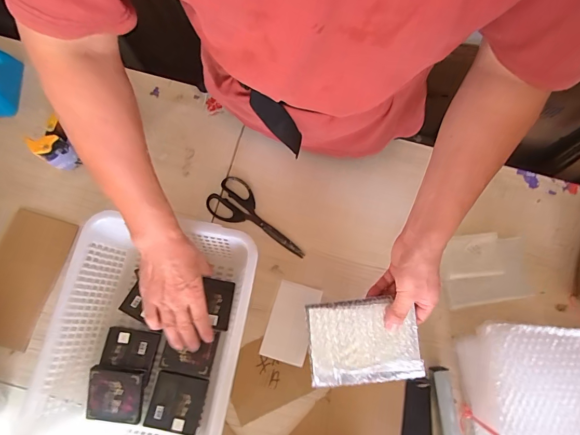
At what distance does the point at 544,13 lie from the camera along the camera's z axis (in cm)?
28.1

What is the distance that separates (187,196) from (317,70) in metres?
0.398

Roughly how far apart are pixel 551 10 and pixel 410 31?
0.117 metres

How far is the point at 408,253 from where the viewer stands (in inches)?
17.71

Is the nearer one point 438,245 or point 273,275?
point 438,245

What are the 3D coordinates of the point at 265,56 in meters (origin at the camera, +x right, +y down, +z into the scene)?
(-0.023, -0.154, 0.339)

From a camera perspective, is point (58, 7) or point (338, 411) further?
point (338, 411)

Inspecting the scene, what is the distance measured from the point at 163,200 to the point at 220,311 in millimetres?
221

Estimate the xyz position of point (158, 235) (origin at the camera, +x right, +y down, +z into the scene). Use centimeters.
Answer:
(-17.0, 2.3, 46.4)

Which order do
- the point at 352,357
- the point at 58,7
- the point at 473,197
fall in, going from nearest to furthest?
the point at 58,7
the point at 473,197
the point at 352,357

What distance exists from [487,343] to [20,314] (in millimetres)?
770

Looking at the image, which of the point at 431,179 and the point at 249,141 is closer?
the point at 431,179

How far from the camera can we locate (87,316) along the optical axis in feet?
1.801

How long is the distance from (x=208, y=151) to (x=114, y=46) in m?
0.311

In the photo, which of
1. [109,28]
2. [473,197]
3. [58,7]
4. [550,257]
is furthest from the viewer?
[550,257]

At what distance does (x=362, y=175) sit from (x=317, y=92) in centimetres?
28.5

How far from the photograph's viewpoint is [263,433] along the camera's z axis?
1.831 feet

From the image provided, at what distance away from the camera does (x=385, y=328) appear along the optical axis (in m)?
0.491

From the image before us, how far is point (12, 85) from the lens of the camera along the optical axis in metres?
0.710

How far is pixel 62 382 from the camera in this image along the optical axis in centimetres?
51.6

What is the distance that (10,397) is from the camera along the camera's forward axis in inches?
22.55

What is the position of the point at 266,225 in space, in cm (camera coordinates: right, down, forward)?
(-4.2, 1.5, 64.5)

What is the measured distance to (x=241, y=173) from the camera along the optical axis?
67.3 cm
